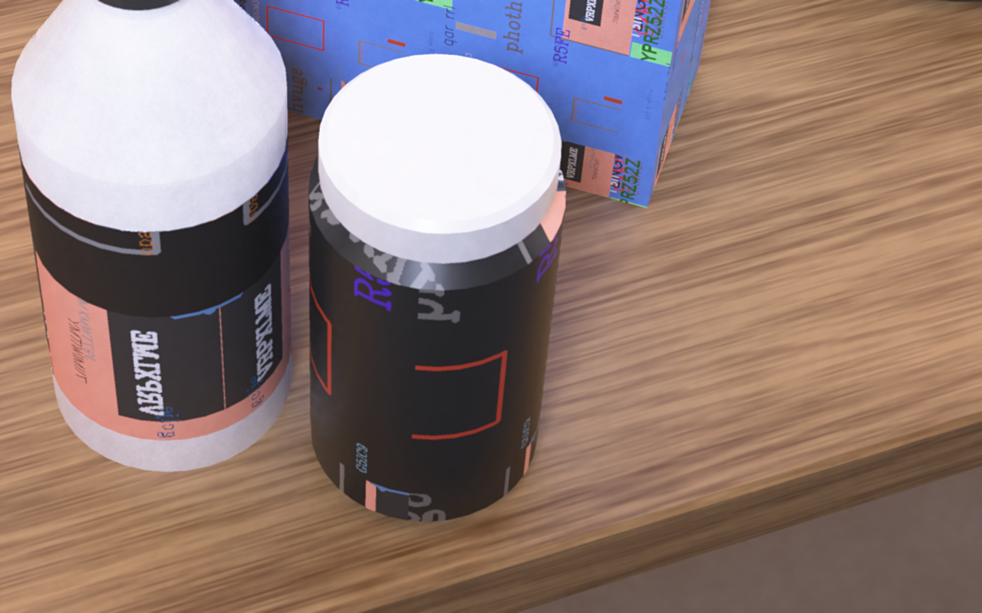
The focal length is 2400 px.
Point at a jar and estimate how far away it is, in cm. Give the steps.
Location: (432, 283)
Edge pixels: (309, 288), (555, 288)
Span in pixels = 555 − 309 = 246 px
Physical span ≈ 6.2 cm
Distance = focal length × physical span / span in pixels = 2400 × 6.2 / 246 = 60.5 cm
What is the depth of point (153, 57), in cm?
55.9
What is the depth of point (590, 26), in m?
0.68
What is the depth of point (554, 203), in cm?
58.8
